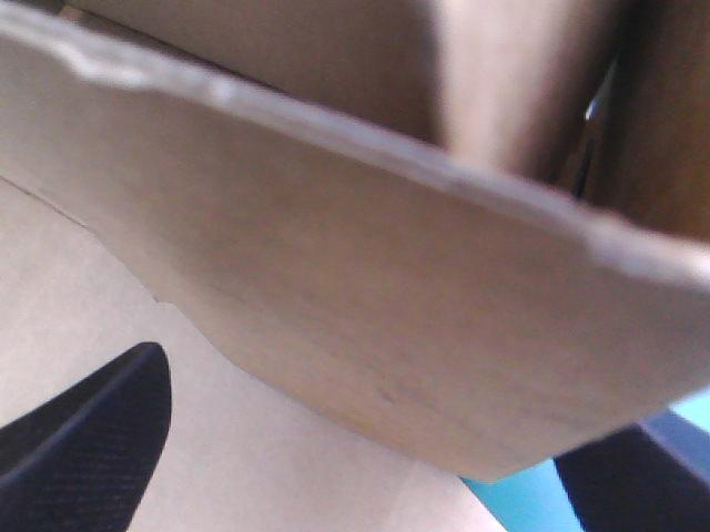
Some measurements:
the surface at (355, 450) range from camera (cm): 20
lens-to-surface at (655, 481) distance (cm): 8
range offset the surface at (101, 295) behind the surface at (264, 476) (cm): 4
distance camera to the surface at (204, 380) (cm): 22
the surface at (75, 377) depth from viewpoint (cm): 23
